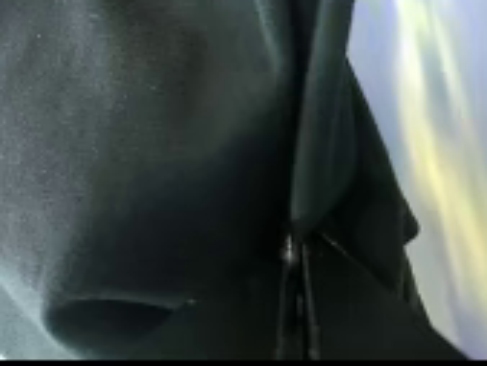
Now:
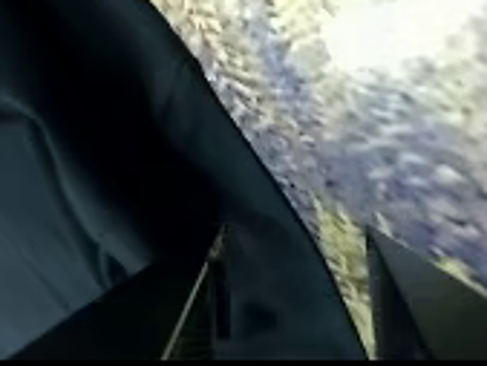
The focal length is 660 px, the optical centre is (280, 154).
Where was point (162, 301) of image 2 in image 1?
on the gripper
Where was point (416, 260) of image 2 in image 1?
on the gripper
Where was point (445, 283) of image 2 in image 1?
on the gripper
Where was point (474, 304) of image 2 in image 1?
on the gripper
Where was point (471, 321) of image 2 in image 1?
on the gripper
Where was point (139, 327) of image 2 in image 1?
on the gripper
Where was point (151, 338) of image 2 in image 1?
on the gripper
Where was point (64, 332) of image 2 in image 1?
on the gripper
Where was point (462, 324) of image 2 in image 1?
on the gripper
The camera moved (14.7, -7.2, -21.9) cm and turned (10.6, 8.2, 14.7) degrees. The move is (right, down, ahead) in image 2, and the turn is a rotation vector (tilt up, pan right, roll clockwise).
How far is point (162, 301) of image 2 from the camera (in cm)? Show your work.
In image 1: it moves with the camera, so can't triangulate
Depth ≈ 11.7 cm
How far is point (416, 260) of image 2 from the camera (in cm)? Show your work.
In image 1: it moves with the camera, so can't triangulate
Depth ≈ 14.0 cm
